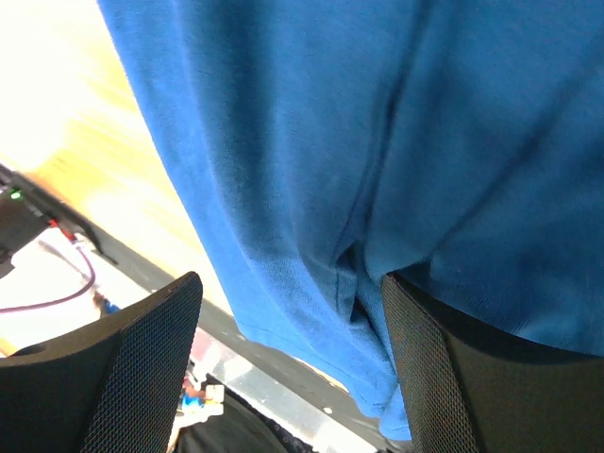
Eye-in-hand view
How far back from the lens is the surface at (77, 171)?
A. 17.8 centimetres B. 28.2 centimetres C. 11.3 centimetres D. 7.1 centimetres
B
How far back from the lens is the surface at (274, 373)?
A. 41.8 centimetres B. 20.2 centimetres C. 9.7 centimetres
A
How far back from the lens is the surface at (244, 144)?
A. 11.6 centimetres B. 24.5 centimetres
A
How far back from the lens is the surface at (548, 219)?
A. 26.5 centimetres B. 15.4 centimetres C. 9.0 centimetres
C
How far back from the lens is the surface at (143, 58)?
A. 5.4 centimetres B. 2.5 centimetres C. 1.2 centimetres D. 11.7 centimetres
D
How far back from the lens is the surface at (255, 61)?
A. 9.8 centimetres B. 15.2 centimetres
A
